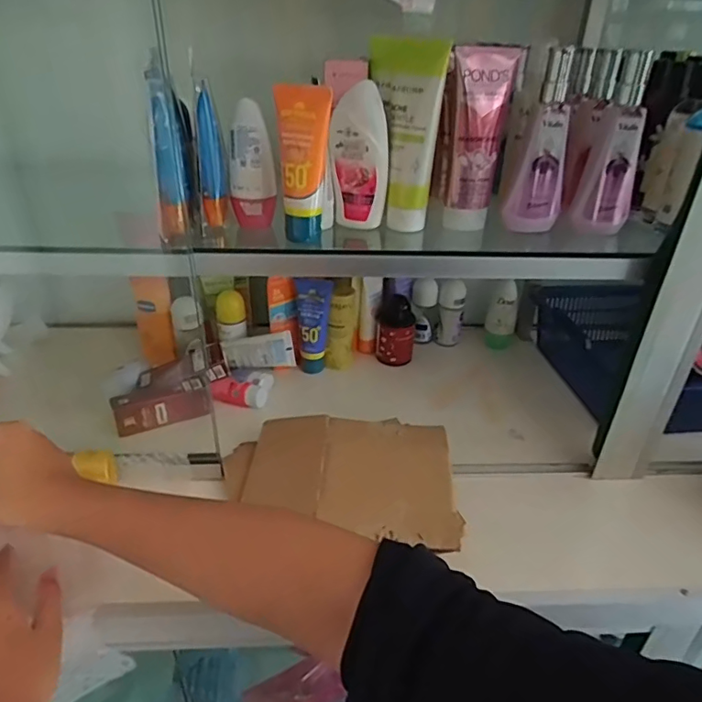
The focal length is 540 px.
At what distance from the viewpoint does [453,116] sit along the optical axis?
1.615 ft

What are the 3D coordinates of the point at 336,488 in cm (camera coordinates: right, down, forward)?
(-1.3, 12.8, 50.4)

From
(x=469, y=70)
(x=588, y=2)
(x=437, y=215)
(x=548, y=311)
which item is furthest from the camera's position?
(x=548, y=311)

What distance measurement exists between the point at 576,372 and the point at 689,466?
0.169 m

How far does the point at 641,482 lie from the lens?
0.605 metres

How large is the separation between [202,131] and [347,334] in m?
0.346

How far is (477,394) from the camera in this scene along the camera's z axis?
719mm

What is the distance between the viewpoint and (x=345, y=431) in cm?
57.7

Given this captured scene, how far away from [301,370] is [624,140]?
0.462 metres

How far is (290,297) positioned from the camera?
27.91 inches

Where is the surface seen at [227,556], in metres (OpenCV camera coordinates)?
(-0.080, 0.133, 0.349)

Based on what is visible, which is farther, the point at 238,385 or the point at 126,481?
the point at 238,385

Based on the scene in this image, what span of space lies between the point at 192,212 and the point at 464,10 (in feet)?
1.588

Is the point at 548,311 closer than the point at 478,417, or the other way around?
the point at 478,417

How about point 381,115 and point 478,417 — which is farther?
point 478,417

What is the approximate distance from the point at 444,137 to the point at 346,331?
0.296 metres

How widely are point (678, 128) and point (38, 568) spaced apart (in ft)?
2.328

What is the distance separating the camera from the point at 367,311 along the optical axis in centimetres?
76.5

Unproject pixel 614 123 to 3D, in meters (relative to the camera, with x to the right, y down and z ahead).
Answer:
(0.239, -0.207, 0.489)

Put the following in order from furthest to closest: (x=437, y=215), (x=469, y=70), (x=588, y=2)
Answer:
(x=588, y=2) → (x=437, y=215) → (x=469, y=70)

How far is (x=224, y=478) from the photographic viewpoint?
1.831ft

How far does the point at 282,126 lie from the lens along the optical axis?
0.446 m

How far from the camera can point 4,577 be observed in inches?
16.58
